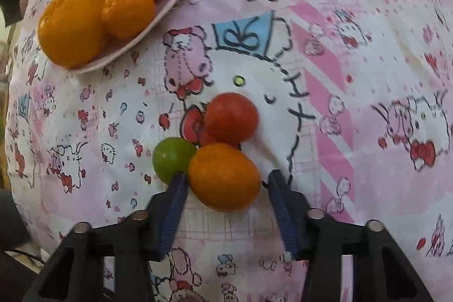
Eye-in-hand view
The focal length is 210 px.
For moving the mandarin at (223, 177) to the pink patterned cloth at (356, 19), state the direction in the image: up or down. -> up
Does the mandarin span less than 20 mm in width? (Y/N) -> N
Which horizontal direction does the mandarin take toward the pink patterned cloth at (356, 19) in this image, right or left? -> right
